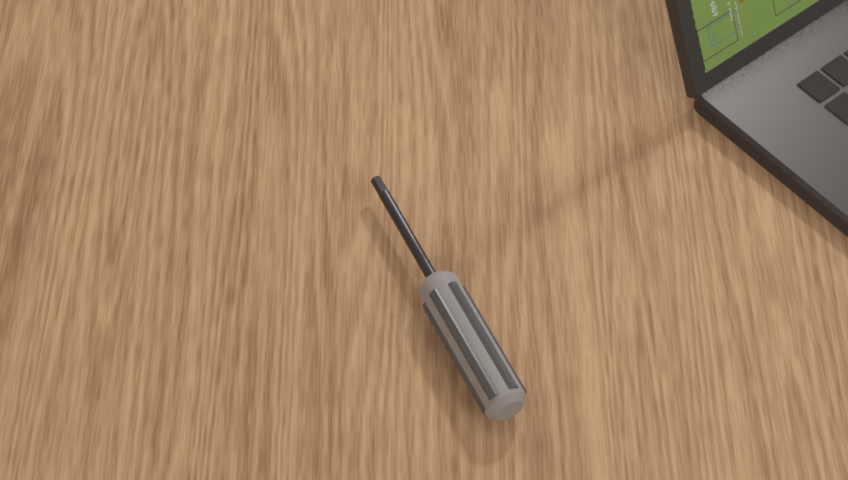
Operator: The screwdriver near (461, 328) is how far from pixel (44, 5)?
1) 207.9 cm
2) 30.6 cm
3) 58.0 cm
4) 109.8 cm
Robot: 2
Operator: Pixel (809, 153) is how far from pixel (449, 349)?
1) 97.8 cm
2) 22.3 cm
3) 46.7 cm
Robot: 2
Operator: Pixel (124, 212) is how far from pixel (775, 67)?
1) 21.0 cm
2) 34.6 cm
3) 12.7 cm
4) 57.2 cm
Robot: 2
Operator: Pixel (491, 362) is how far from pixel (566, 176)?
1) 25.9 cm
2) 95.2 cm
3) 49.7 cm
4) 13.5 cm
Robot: 4
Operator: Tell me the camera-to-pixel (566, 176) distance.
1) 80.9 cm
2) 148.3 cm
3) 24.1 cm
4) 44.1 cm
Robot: 1
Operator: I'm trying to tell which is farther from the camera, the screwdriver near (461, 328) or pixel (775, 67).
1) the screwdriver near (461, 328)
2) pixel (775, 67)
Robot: 2
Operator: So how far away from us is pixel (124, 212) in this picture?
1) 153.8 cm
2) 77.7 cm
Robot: 2
